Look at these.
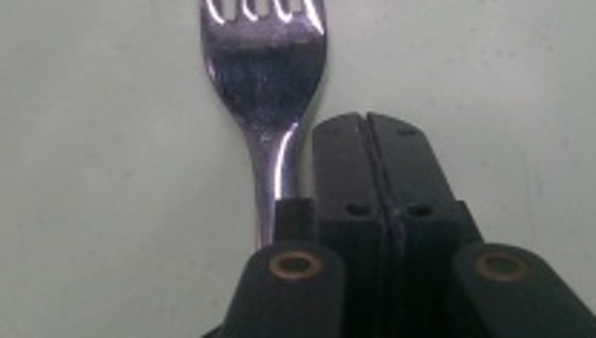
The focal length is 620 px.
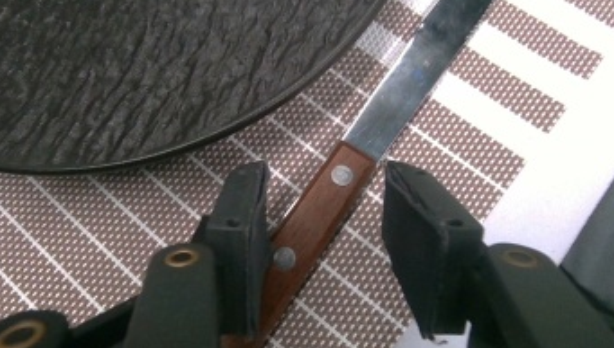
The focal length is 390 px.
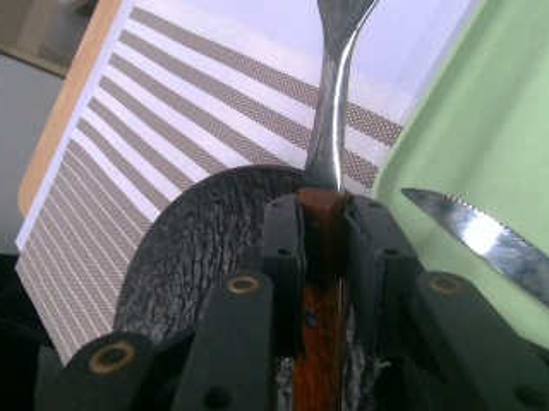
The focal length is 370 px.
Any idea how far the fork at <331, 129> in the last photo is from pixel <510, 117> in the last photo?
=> 0.092 metres
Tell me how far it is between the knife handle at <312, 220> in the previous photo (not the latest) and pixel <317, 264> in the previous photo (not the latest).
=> 0.013 metres
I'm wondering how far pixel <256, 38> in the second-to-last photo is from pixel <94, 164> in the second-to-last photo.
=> 0.057 metres
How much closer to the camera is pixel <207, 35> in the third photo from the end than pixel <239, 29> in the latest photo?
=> 0.134 metres
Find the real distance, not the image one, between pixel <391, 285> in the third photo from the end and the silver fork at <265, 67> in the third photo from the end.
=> 0.055 metres
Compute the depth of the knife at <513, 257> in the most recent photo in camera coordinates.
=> 0.140 metres
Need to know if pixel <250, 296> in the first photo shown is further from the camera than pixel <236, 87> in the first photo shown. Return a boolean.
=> false
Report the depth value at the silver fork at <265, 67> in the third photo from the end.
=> 0.117 metres
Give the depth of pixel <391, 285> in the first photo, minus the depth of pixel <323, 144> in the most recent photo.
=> -0.029 metres
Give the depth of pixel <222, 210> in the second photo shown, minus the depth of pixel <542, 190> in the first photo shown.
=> -0.036 metres
